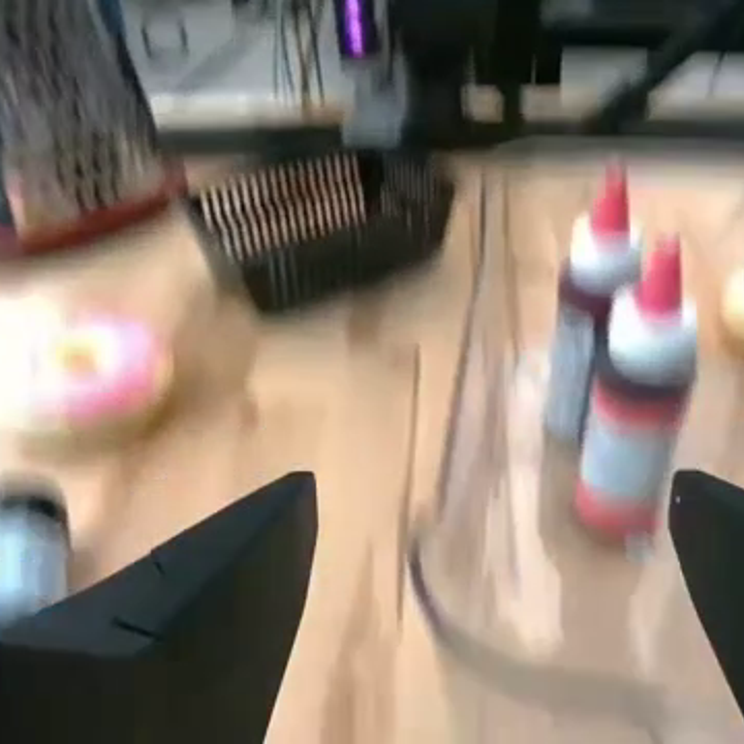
Prompt: Which side of the frame, left or right, is free of the bottle at (604, 261)?
Response: left

Prompt: To slide the bottle at (604, 261) toward the centre of the photo, which side of it should you push on, right or left?
Response: right

